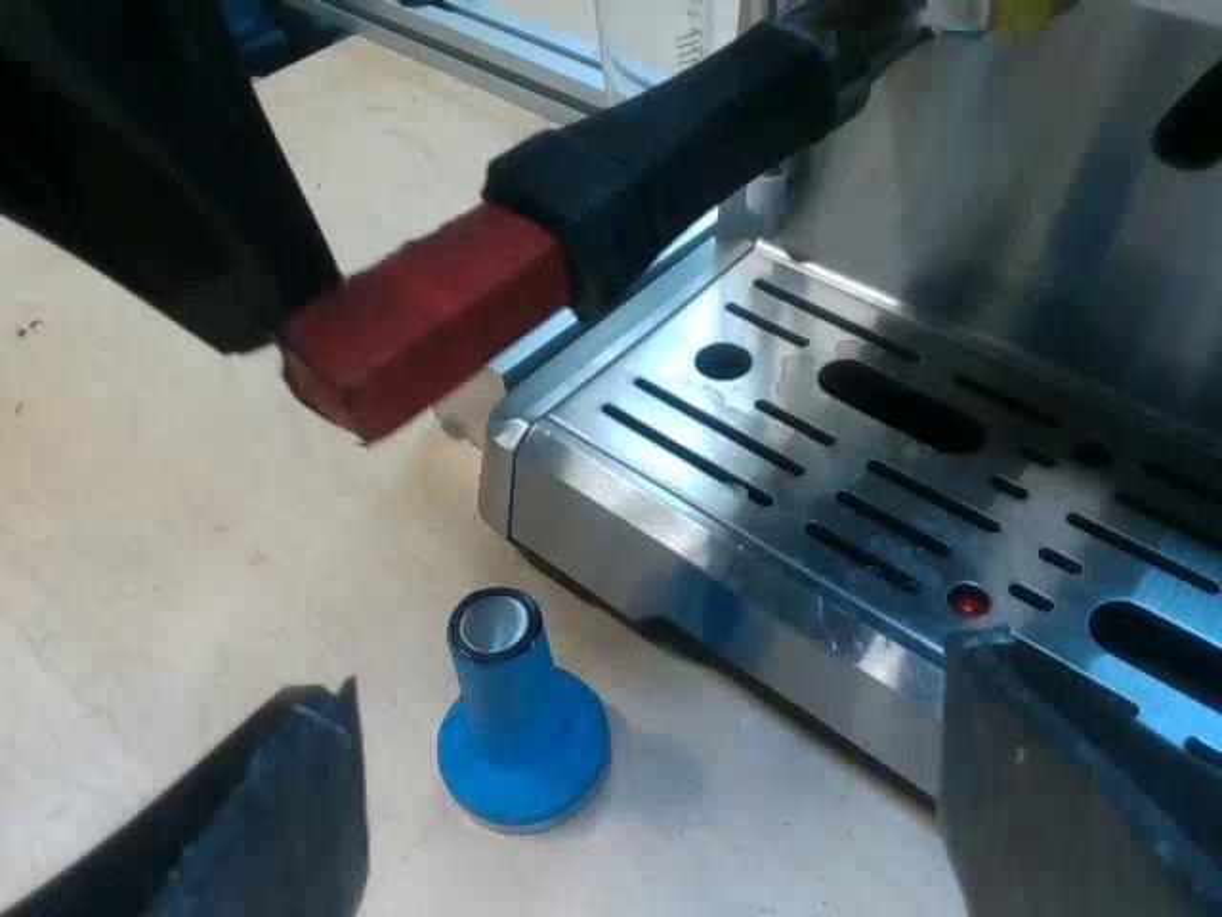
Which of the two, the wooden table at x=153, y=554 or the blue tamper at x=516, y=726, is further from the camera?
The farther one is the wooden table.
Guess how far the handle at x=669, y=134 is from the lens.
I'd estimate 9 in.
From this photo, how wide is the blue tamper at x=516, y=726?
Maybe 2 in.
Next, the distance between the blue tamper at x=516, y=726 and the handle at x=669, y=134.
Just about 7 in.
